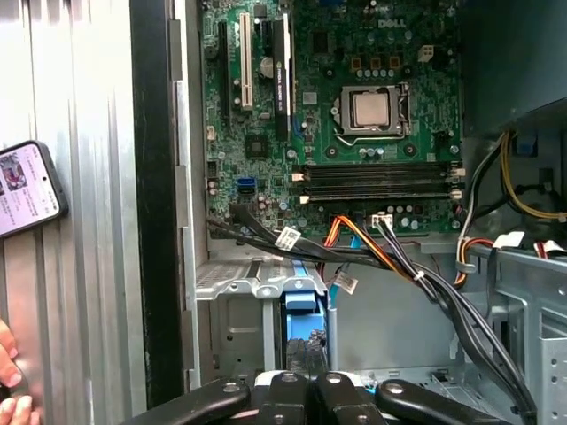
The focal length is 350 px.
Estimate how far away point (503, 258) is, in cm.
27.4
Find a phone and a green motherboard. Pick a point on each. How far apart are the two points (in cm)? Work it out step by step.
Phone: at (32, 197), depth ~ 33.4 cm
Green motherboard: at (333, 111), depth ~ 33.0 cm
Offset in the image plane ~ 30.0 cm
Depth offset = 33.4 - 33.0 = 0.4 cm
Straight-line distance = sqrt(offset in the image plane**2 + depth offset**2) = sqrt(30.0**2 + 0.4**2) = 30.0 cm
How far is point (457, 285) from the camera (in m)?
0.311
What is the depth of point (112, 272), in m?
0.349
